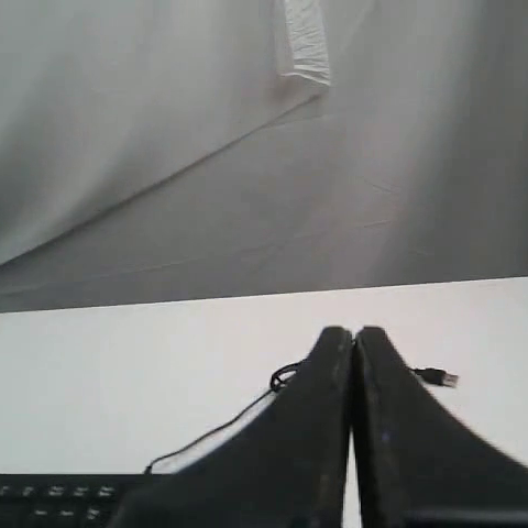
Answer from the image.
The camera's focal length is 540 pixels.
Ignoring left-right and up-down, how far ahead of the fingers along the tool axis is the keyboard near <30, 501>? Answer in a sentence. The approach-axis offset between the TCP and the keyboard near <30, 501> is 7.4 inches.
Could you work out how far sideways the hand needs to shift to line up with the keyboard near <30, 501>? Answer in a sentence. The left/right gap between the gripper fingers and the keyboard near <30, 501> measures 8.4 inches to the left.
